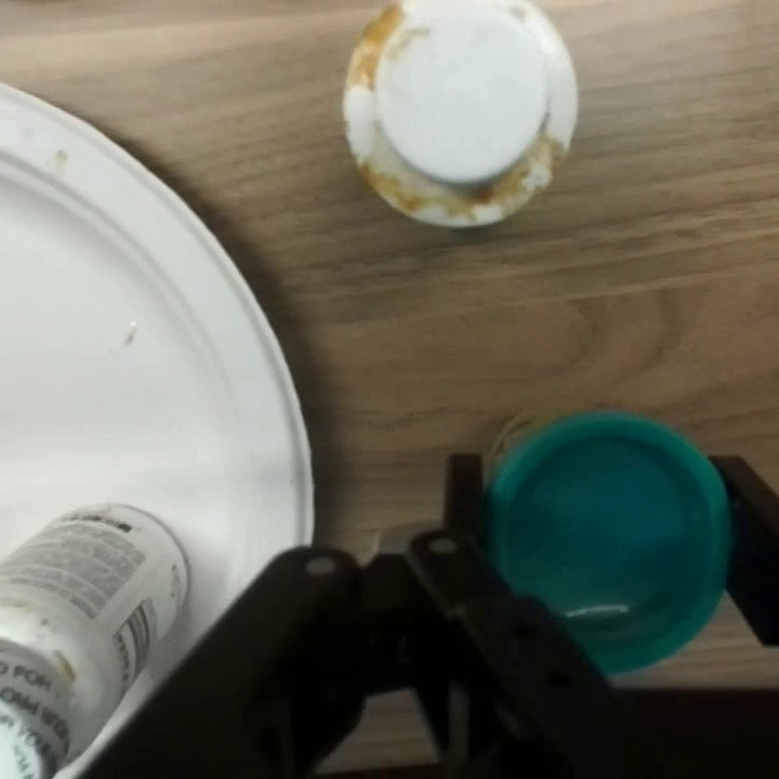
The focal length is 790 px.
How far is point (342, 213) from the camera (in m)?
0.218
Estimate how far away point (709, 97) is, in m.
0.211
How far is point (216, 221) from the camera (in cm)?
21.8
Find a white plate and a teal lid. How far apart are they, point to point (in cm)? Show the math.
White plate: at (18, 353), depth ≈ 22.6 cm
Teal lid: at (609, 533), depth ≈ 15.9 cm
Gap in the image plane ≈ 16.0 cm
Depth gap = 22.6 - 15.9 = 6.7 cm
Distance = sqrt(gap in the image plane^2 + depth gap^2) = sqrt(16.0^2 + 6.7^2) = 17.3 cm
